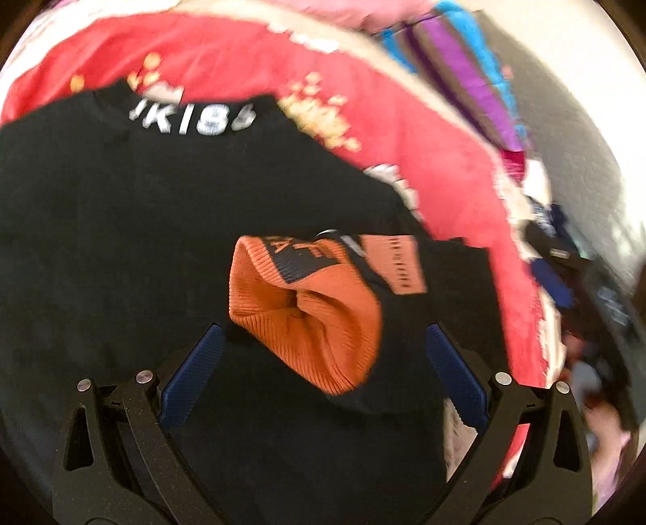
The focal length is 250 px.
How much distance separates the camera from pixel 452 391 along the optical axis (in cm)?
7.7

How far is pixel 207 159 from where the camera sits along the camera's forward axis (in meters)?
0.135

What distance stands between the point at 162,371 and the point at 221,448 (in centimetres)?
5.5

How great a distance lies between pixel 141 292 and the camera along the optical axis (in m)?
0.095

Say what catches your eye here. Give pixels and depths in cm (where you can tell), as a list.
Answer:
- orange ribbed cuff (306, 315)
- black sweatshirt (120, 226): 9.6 cm
- red flowered blanket (424, 162): 28.0 cm

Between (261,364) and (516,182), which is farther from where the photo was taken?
(516,182)

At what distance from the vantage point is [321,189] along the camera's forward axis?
168 mm

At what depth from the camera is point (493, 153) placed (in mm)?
614

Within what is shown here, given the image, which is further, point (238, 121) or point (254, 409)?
point (238, 121)

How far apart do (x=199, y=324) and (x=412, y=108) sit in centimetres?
41.4

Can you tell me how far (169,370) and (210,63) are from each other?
26.5 cm

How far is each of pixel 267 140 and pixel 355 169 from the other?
0.076 meters

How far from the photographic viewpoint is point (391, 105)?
0.956 ft

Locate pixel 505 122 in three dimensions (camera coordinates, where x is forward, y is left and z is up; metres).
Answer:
(0.510, -0.545, 0.403)

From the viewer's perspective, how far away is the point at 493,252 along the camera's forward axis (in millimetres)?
302

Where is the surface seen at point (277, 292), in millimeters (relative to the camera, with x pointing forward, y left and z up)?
(116, 22, -17)

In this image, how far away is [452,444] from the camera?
0.145 m

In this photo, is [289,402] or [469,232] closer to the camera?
[289,402]
